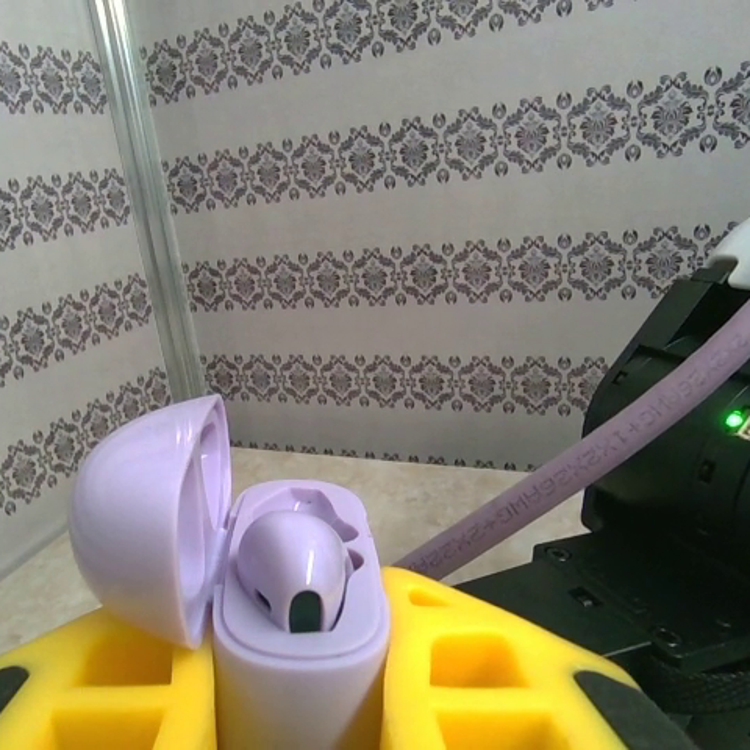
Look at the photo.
### Scanning the image right to left, which of the lilac earbud at [292, 561] or the lid at [153, 488] would the arm reach last?
[A] the lid
[B] the lilac earbud
A

### To stop the lid at [153, 488] from being pushed sideways into the lilac earbud at [292, 561], which side of the lid at [153, 488] should a stopper go on, right or left, as the camera sees it?
[A] right
[B] left
A

